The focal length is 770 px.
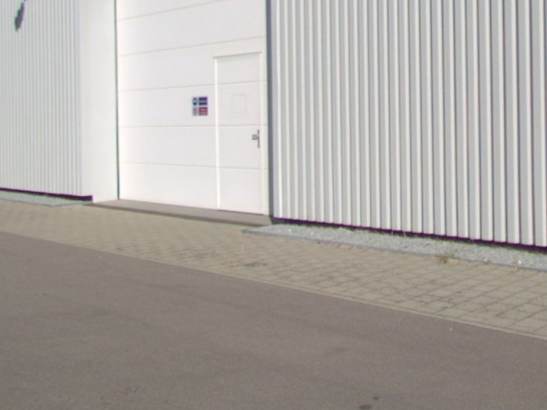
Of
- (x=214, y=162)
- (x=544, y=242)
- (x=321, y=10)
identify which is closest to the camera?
(x=544, y=242)

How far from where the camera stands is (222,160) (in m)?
11.6

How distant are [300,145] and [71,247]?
2862 mm

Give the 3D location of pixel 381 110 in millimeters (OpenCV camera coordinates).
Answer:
(1194, -1007, 8330)

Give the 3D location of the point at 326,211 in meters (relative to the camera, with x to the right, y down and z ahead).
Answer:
(0.64, 0.07, 9.07)

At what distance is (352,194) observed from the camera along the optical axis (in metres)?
8.77

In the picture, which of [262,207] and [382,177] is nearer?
[382,177]

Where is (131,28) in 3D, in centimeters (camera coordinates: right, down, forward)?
(-239, -294, 1331)

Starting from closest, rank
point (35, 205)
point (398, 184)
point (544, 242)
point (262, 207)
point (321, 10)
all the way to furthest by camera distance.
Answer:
point (544, 242) → point (398, 184) → point (321, 10) → point (262, 207) → point (35, 205)

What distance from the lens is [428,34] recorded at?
305 inches

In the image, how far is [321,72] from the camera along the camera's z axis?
29.4 feet

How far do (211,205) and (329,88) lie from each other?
3.71 meters

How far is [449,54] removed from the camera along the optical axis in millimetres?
7505

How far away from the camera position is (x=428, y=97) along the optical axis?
25.6 feet

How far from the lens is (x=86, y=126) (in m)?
13.6

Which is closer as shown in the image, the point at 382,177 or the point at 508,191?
the point at 508,191

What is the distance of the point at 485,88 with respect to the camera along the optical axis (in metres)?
7.24

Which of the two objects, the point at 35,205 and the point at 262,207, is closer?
the point at 262,207

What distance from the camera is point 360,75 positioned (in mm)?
8496

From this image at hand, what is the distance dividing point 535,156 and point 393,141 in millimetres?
1726

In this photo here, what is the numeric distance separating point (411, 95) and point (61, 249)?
431 centimetres

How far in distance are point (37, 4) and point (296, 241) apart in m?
8.39

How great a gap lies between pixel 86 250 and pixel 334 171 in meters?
2.92
